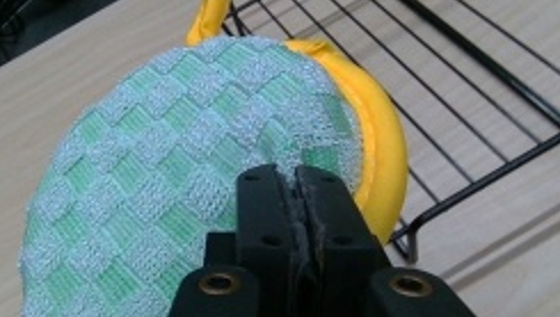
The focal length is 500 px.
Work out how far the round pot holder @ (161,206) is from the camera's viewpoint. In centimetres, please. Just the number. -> 11.8
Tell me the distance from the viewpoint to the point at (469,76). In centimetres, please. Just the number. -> 29.8
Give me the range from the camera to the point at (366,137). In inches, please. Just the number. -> 5.4
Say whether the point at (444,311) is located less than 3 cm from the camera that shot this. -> No.
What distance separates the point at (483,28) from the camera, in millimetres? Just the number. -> 316
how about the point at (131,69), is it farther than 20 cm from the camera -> Yes.
